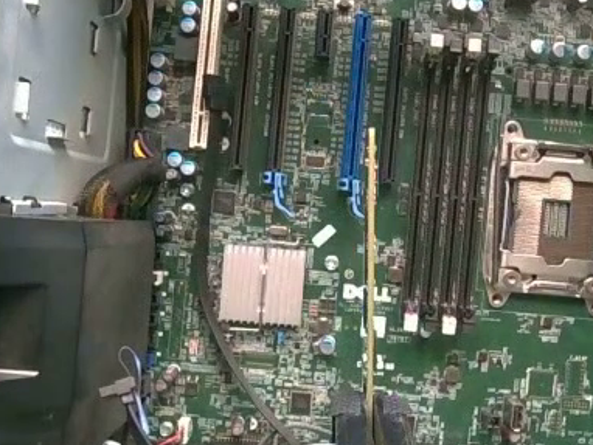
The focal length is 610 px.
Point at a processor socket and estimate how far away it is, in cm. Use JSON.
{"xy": [556, 194], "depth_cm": 33.6}
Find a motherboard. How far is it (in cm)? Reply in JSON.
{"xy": [508, 78], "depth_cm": 33.9}
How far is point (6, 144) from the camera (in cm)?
20.6
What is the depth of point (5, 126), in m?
0.204
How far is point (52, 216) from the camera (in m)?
0.227
